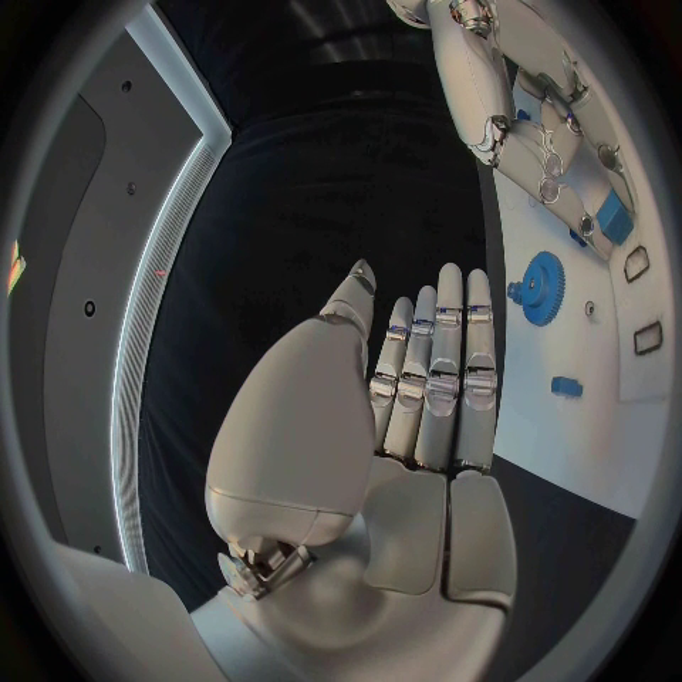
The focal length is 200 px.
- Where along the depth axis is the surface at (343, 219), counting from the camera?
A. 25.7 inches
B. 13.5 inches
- A
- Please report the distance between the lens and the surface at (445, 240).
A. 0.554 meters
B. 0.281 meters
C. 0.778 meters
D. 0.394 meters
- A
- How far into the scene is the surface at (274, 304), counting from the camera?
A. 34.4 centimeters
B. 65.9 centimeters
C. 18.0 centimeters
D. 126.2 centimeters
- B
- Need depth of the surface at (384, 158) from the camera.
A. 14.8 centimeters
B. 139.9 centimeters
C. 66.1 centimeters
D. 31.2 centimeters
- C
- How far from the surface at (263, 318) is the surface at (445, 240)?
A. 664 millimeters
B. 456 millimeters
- A
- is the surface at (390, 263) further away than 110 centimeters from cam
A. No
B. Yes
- A
